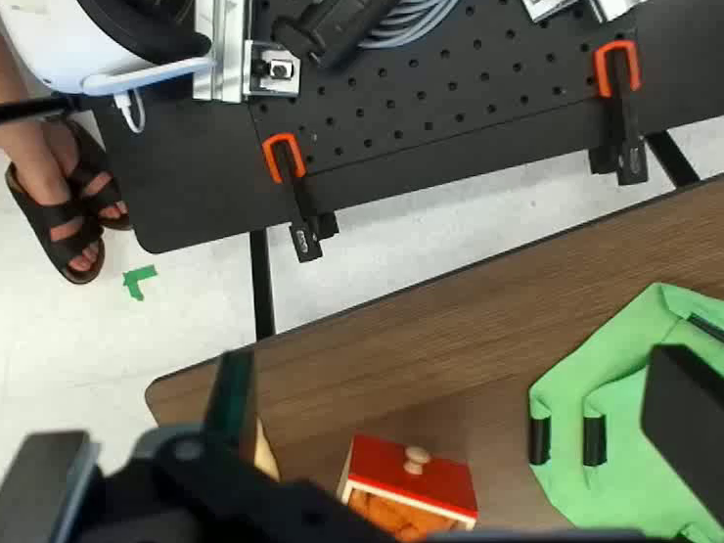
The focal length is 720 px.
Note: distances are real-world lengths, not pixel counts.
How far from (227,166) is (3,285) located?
107.3cm

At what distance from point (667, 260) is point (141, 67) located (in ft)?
1.489

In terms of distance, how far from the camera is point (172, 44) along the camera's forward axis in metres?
0.528

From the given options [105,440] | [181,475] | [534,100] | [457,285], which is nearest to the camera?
[181,475]

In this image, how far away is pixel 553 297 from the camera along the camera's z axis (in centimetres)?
63.2

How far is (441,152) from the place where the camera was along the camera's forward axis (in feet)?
1.988

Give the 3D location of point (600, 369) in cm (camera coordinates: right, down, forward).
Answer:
(21.1, 8.7, 64.4)

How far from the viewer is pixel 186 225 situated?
64.5 centimetres

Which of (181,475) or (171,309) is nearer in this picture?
(181,475)

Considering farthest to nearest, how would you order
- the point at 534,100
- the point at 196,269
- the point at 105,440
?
1. the point at 105,440
2. the point at 196,269
3. the point at 534,100

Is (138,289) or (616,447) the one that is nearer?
(616,447)

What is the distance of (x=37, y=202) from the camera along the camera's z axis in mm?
1248

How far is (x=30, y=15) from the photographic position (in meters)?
0.496

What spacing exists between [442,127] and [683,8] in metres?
0.198

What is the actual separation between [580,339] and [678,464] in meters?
0.508

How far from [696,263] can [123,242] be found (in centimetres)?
110.0

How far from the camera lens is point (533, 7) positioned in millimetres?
566

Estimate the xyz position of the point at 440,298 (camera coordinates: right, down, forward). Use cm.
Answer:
(7.0, 2.5, 64.3)

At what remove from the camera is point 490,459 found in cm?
68.4

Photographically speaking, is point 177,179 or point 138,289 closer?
point 177,179

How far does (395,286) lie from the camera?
1.356 metres

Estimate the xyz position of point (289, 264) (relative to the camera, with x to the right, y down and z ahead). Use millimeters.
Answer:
(-139, -13, 1358)

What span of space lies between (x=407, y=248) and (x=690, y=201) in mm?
755
